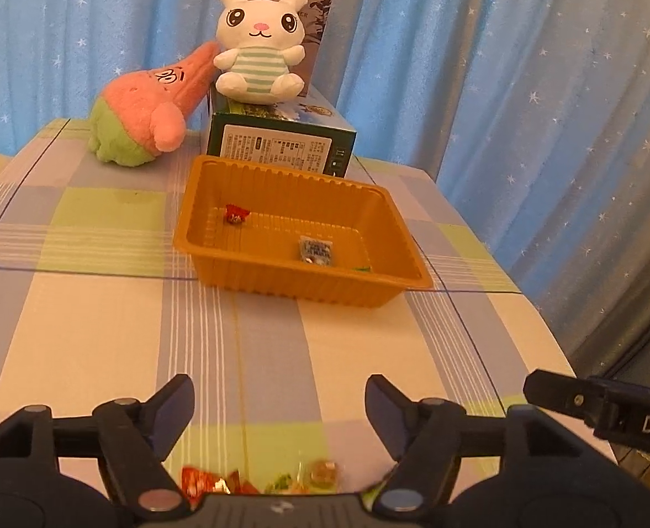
Is the camera more than 6 inches away from point (267, 482)?
yes

For this image, determine the depth of point (196, 238).
Depth: 17.0 inches.

How much is the distance from point (267, 482) to point (364, 367)?
It's about 6.4 inches.

Check if point (388, 327) is closer to camera than point (380, 153).
yes

Point (231, 402) — depth?
Point (231, 402) sits about 13.0 inches away.

Of point (364, 367) and point (271, 412), which has the smaller depth?
The closer one is point (271, 412).

